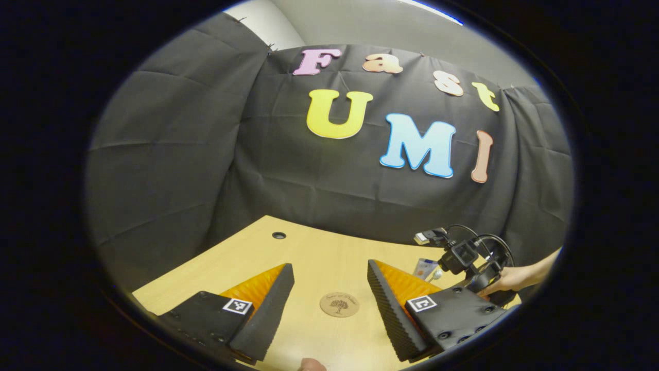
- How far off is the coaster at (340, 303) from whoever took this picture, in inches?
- The coaster at (340, 303) appears at a camera distance of 13.9in.
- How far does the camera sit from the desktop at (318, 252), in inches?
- The distance from the camera to the desktop at (318, 252) is 24.4in.
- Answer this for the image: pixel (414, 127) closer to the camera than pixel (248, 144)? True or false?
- true
